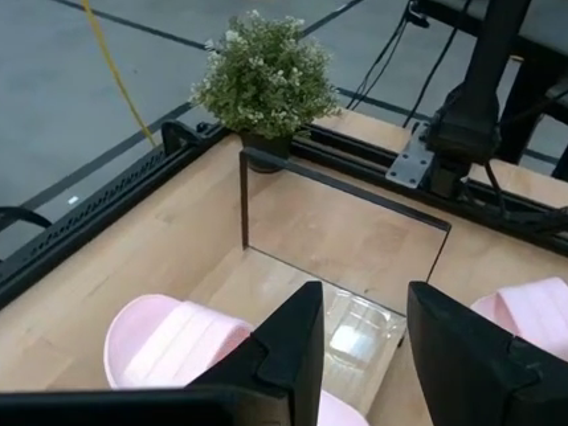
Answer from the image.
Q: Looking at this photo directly, which side of the picture is the pink slide on, left or right?
A: right
B: left
A: B
Q: If the pink slide must end up exactly halfway across the photo, which way does it travel, right or left?
A: left
B: right
A: B
